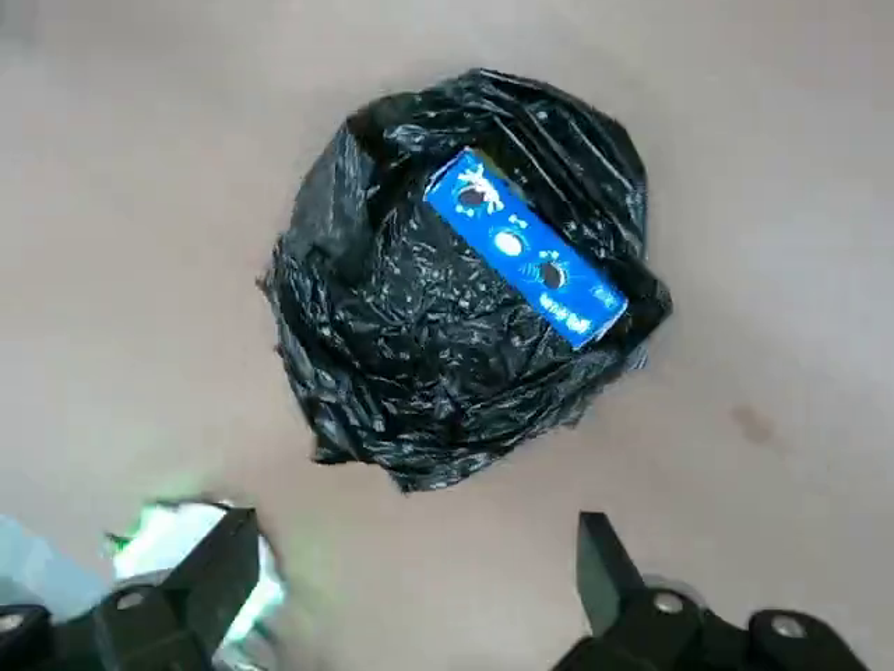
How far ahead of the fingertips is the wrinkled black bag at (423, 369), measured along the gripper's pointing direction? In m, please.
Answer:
Around 0.377 meters
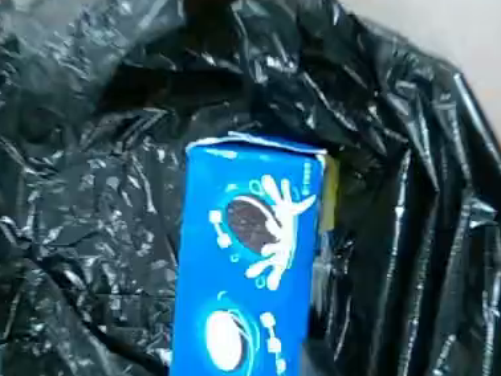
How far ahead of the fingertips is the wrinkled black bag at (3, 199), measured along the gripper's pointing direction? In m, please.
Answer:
Around 0.151 meters
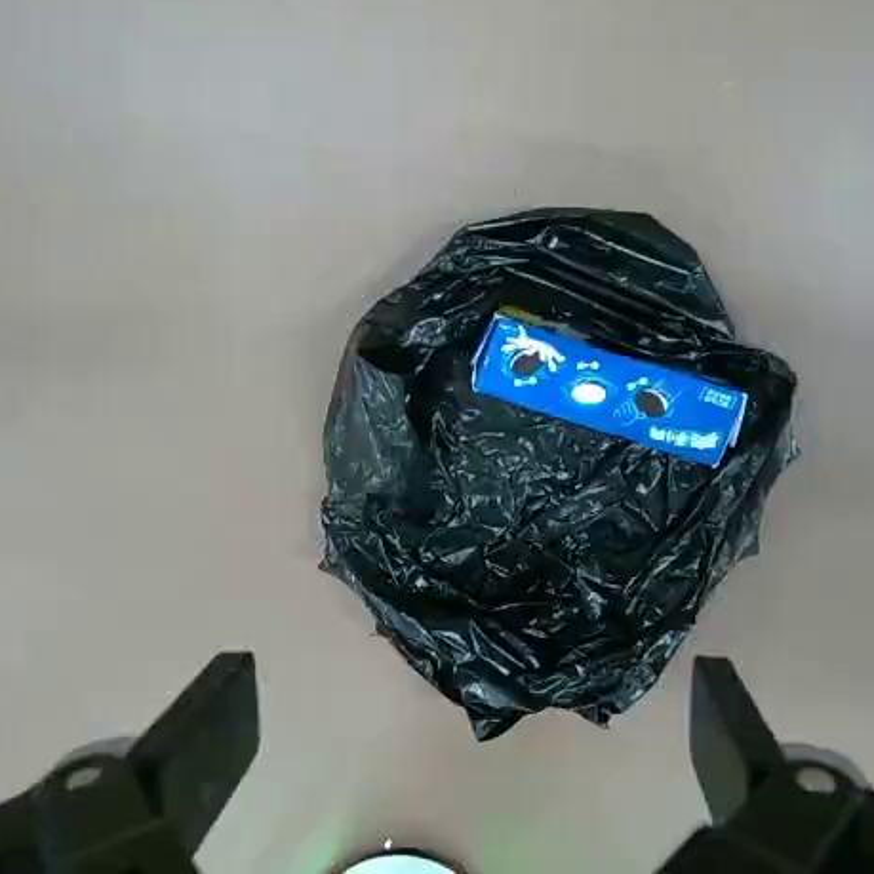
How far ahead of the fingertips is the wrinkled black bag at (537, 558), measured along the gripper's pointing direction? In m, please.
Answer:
Around 0.414 meters
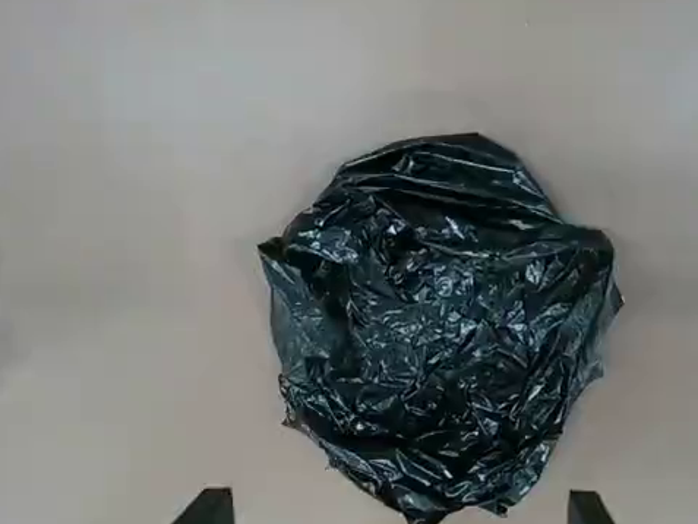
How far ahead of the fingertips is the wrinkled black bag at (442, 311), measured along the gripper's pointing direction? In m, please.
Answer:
Around 0.417 meters
